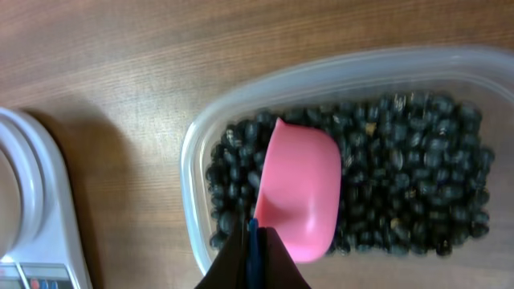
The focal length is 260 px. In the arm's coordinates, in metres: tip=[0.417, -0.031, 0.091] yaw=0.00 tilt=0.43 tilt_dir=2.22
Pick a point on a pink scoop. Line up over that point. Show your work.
Pink scoop: pixel (297, 205)
Where the gripper would land: (268, 216)
Error right in the image ≈ 0.012 m
Error up in the image ≈ 0.005 m
Image right, in the arm's axes = (cos(yaw), sin(yaw)) = (cos(0.00), sin(0.00)) = (1.000, 0.000)
Image up, in the arm's axes = (-sin(yaw), cos(yaw)) = (0.000, 1.000)
Move = error right × image right + error up × image up = 0.012 × (1.000, 0.000) + 0.005 × (0.000, 1.000) = (0.012, 0.005) m
Target = tip + move = (0.417, -0.031) + (0.012, 0.005) = (0.429, -0.026) m
Length of the move = √(0.012² + 0.005²) = 0.013 m
Lined up before the move (within 0.02 m)? 0.013 < 0.02, so yes
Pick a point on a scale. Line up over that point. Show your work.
Scale: pixel (42, 264)
Where the gripper would land: (268, 216)
Error right in the image ≈ -0.244 m
Error up in the image ≈ -0.099 m
Image right, in the arm's axes = (cos(yaw), sin(yaw)) = (cos(0.00), sin(0.00)) = (1.000, 0.000)
Image up, in the arm's axes = (-sin(yaw), cos(yaw)) = (0.000, 1.000)
Move = error right × image right + error up × image up = -0.244 × (1.000, 0.000) + (-0.099) × (0.000, 1.000) = (-0.244, -0.099) m
Target = tip + move = (0.417, -0.031) + (-0.244, -0.099) = (0.173, -0.130) m
Length of the move = √((-0.244)² + (-0.099)²) = 0.263 m
Lined up before the move (within 0.02 m)? 0.263 ≥ 0.02, so no
